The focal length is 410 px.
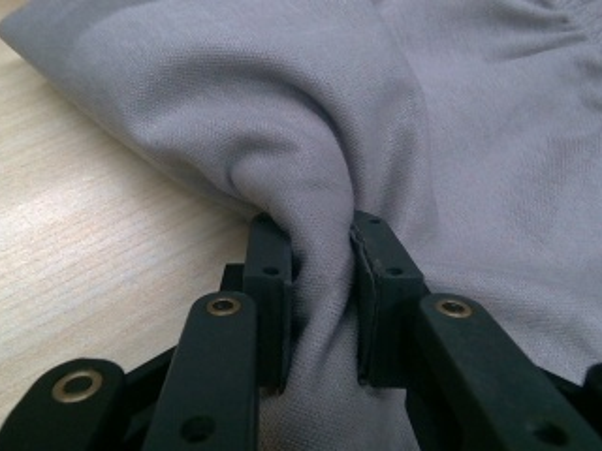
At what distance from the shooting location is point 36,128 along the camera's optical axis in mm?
123

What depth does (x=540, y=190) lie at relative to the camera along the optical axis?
11.2 centimetres

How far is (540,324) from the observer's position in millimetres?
92

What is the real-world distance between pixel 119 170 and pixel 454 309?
0.335ft

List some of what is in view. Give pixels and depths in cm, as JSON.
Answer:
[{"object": "grey fabric", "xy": [448, 123], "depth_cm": 11.5}]

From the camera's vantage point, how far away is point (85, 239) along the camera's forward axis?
0.367 ft

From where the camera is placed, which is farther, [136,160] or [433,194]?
[136,160]

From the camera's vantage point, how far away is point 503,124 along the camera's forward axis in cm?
12.1

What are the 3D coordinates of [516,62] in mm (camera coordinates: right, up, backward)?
(71, 54, -138)

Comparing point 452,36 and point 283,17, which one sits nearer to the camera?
point 283,17

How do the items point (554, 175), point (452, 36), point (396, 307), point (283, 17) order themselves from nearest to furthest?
point (396, 307)
point (283, 17)
point (554, 175)
point (452, 36)

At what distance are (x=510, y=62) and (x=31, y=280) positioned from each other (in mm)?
160

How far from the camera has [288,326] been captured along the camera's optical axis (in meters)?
0.08

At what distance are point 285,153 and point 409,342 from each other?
0.04m

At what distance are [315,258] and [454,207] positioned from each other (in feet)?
0.14

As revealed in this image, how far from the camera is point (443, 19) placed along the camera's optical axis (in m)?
0.14

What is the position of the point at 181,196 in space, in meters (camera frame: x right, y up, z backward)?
(-0.035, 0.008, -0.116)

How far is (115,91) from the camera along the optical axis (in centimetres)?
8.1
